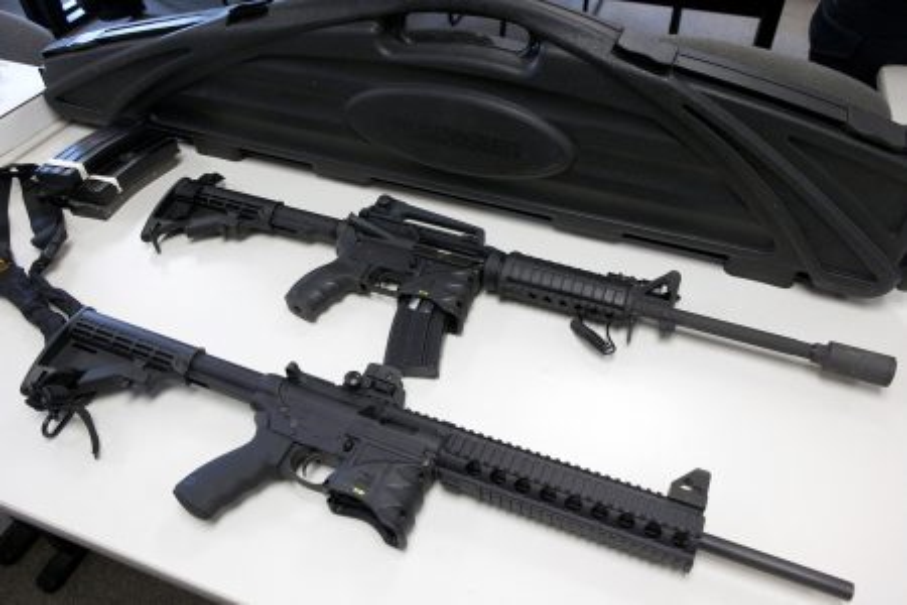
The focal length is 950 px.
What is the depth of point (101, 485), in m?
0.930
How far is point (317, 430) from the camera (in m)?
0.930
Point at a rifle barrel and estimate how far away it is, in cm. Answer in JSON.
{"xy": [783, 345], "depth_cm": 99.5}
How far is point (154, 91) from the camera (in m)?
1.261
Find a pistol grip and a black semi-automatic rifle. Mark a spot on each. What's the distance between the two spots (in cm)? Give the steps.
Pistol grip: pixel (232, 474), depth ≈ 90.4 cm
Black semi-automatic rifle: pixel (456, 277), depth ≈ 106.9 cm
Gap across the image ≈ 28.7 cm
Depth gap = 106.9 - 90.4 = 16.5 cm
Distance = √(gap across the image² + depth gap²) = √(28.7² + 16.5²) = 33.1 cm
